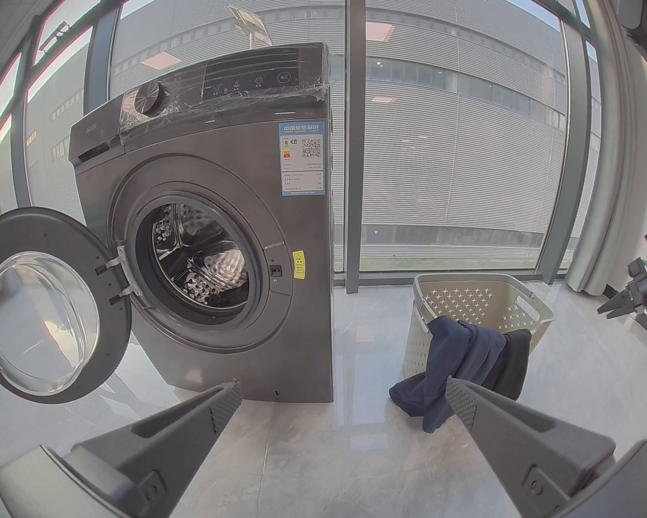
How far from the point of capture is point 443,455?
399 mm

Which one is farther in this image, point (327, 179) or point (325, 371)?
point (325, 371)

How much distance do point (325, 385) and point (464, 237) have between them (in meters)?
1.191

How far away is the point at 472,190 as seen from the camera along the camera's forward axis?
3.487 feet

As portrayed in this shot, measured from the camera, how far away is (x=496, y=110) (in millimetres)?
842

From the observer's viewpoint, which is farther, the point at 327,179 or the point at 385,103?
the point at 385,103

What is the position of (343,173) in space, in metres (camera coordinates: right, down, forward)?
(0.092, -0.402, 0.995)

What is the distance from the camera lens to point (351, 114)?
82.0 cm

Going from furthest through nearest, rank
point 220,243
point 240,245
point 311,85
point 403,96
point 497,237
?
point 497,237 > point 403,96 > point 220,243 > point 240,245 > point 311,85

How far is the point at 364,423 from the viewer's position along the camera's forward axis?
0.528 meters

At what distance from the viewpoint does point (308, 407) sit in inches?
23.12

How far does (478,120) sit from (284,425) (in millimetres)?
1579

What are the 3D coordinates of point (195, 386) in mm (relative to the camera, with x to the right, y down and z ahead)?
(-425, 405, 590)

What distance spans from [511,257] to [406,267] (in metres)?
0.839

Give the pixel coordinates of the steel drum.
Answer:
(201, 258)

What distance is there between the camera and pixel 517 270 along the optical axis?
1254mm

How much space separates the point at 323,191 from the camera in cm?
33.6

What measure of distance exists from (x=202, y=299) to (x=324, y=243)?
43.4 centimetres
